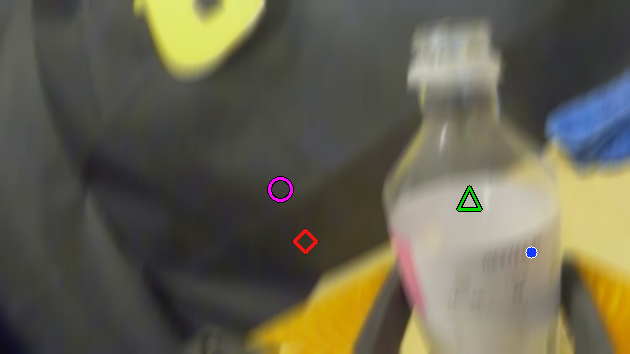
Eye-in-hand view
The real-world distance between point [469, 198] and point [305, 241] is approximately 59.2 cm.
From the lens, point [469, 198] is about 9.5 cm away.
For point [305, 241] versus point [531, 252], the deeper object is point [305, 241].
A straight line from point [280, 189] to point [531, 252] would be 56.2 cm long.
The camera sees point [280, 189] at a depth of 64.0 cm.
